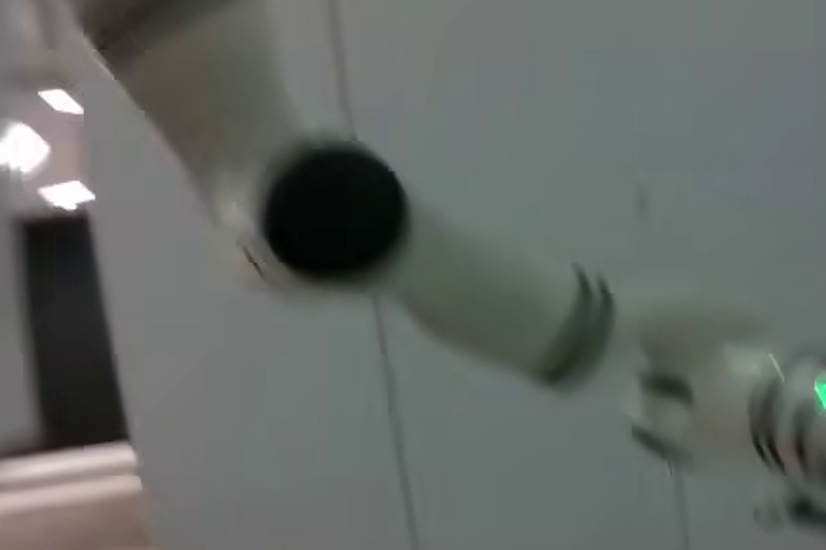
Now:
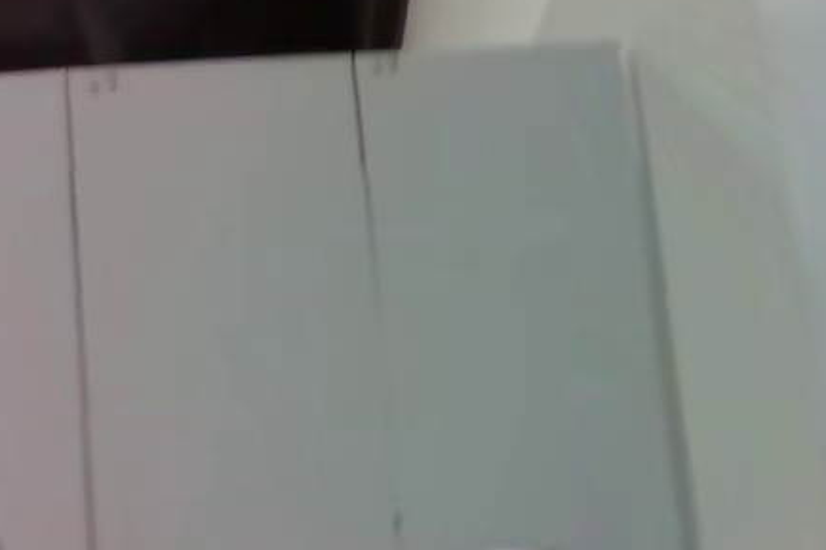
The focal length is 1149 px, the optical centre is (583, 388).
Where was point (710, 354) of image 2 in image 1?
out of view
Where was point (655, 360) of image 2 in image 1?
out of view
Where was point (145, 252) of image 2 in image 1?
out of view
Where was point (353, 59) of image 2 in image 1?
out of view
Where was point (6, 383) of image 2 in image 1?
[283, 50]
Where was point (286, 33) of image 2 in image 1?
out of view
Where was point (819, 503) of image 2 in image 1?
out of view
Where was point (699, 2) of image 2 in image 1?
out of view
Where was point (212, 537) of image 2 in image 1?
[480, 193]
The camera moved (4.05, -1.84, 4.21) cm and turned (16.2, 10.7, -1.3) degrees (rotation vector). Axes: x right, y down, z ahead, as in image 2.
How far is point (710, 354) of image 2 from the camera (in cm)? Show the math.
Match in image 1: out of view, so can't triangulate
Estimated depth ≈ 130.6 cm
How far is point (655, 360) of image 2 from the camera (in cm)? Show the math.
Match in image 1: out of view, so can't triangulate
Estimated depth ≈ 149.5 cm
